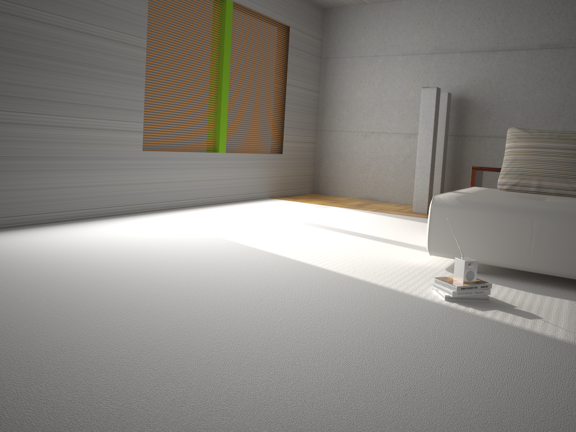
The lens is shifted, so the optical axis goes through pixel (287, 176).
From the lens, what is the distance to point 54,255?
10.9ft

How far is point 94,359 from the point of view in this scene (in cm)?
183

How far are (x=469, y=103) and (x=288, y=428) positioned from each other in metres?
6.60

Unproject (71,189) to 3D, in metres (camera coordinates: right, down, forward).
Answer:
(-2.00, 0.13, 4.59)

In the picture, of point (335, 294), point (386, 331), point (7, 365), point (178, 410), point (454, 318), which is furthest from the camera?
point (335, 294)

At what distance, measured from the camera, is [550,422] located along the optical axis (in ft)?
5.18

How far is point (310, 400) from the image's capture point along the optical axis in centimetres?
163

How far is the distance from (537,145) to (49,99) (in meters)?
4.36

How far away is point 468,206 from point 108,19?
3677 mm

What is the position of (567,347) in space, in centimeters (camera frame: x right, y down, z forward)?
(125, 76, 222)

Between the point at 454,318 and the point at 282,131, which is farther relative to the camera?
the point at 282,131

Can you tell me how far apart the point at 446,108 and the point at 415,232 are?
2.67 metres

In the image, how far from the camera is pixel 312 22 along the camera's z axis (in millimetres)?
8098

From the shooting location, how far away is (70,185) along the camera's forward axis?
4.57 metres

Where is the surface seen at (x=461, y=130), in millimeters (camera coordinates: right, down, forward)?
(2549, -668, 7305)

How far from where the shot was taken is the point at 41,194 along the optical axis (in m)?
4.34

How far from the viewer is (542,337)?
2.33 metres

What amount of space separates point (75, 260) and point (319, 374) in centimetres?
206

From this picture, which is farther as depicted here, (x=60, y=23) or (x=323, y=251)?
(x=60, y=23)

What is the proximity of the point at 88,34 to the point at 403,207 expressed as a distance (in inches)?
186

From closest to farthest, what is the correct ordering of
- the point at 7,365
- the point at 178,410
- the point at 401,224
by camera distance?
the point at 178,410, the point at 7,365, the point at 401,224

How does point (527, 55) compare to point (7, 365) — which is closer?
point (7, 365)

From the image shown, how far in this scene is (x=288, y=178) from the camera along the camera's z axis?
25.8ft
